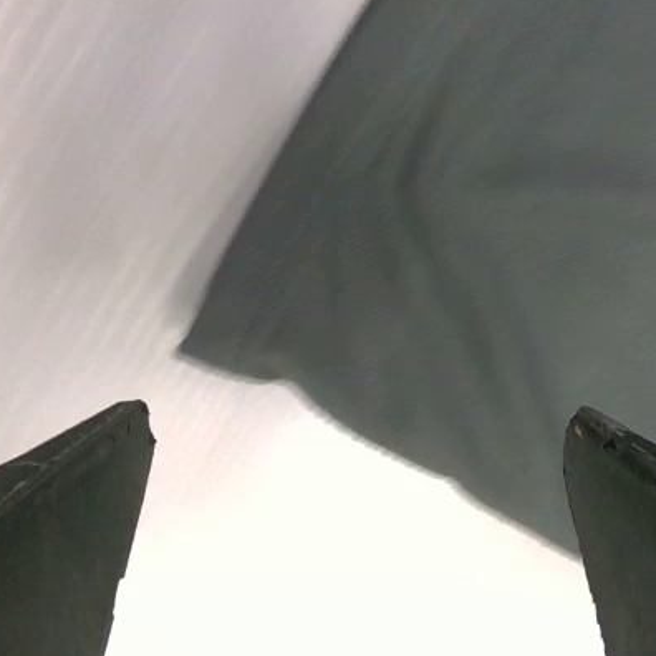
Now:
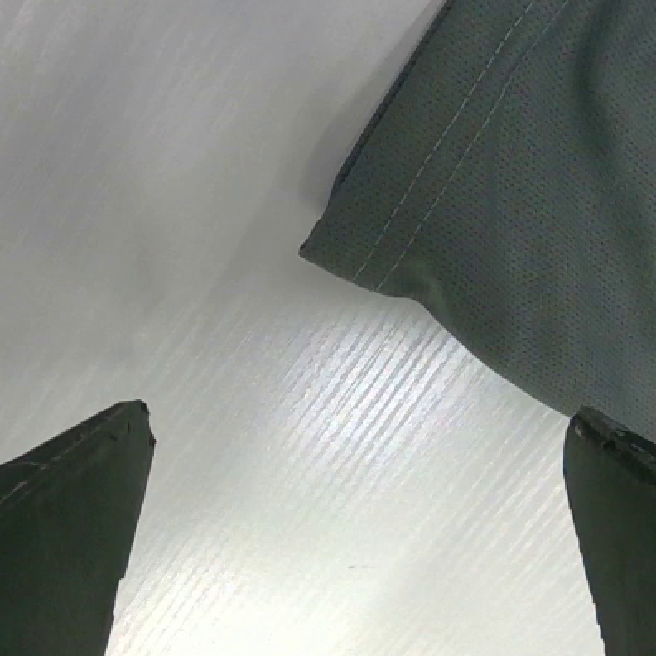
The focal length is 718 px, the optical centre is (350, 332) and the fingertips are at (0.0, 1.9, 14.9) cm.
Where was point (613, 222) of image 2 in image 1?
[447, 307]
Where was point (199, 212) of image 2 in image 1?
[95, 321]
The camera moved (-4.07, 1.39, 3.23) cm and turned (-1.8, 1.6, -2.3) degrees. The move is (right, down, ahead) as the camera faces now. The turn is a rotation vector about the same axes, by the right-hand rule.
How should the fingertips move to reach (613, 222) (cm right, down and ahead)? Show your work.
Same point in image 1: (447, 307)
Lens distortion: small
Without the rotation = (447, 307) rotated by (1.8, -1.6, 2.3) degrees = (428, 288)
Disparity in x = 428 - 613 = -185 px
Pixels from centre = 428 - 350 = 78 px
Depth = (focal length × move right - pixels from centre × move ahead) / disparity = (718 × (-4.07) - 78 × 3.23) / (-185) = (-2922.26 - 251.94) / (-185) = -3174.2 / (-185) = 17.2 cm
Right of the camera = (x - centre x) × depth / focal length = (613 - 350) × 17.2 / 718 = 6.3 cm
Down from the camera = (y - centre y) × depth / focal length = (222 - 332) × 17.2 / 718 = -2.6 cm
From the fingertips = (right, down, depth) - fingertips = (6.3, -2.6, 17.2) - (0.0, 1.9, 14.9) = (6.3, -4.5, 2.3) cm
Between the fingers? no
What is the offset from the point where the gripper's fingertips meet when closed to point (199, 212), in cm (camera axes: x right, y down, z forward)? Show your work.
Same point in image 1: (95, 321)
Lens distortion: small
Without the rotation = (95, 321) rotated by (1.8, -1.6, 2.3) degrees = (73, 287)
Disparity in x = 73 - 199 = -126 px
Pixels from centre = 73 - 350 = -277 px
Depth = (focal length × move right - pixels from centre × move ahead) / disparity = (718 × (-4.07) - (-277) × 3.23) / (-126) = (-2922.26 - (-894.71)) / (-126) = -2027.55 / (-126) = 16.1 cm
Right of the camera = (x - centre x) × depth / focal length = (199 - 350) × 16.1 / 718 = -3.4 cm
Down from the camera = (y - centre y) × depth / focal length = (212 - 332) × 16.1 / 718 = -2.7 cm
From the fingertips = (right, down, depth) - fingertips = (-3.4, -2.7, 16.1) - (0.0, 1.9, 14.9) = (-3.4, -4.6, 1.2) cm
Between the fingers? no
